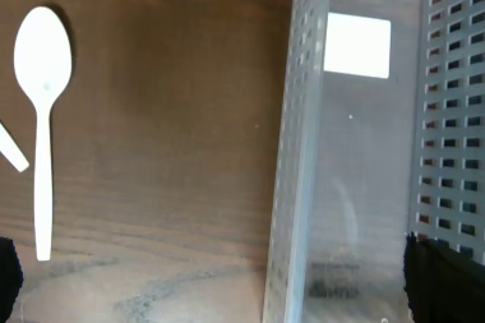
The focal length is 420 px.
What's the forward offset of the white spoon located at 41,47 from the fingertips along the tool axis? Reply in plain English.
The axial distance from the jaws to the white spoon located at 41,47 is 8.1 inches.
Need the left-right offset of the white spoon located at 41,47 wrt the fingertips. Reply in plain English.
To line the gripper up with the white spoon located at 41,47, it needs to move 4.5 inches to the left.
